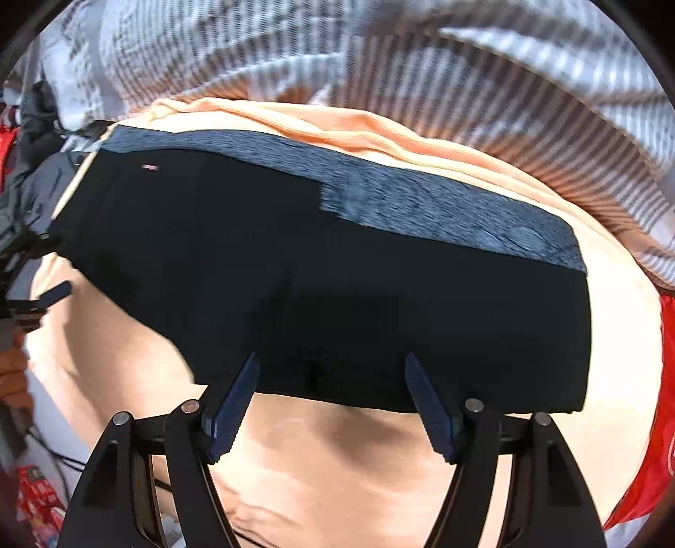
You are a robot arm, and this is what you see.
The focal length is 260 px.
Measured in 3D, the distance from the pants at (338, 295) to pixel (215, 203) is 14.1 cm.
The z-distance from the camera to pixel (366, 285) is 18.3 cm.
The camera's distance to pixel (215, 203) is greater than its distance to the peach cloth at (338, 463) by 5.0 cm.
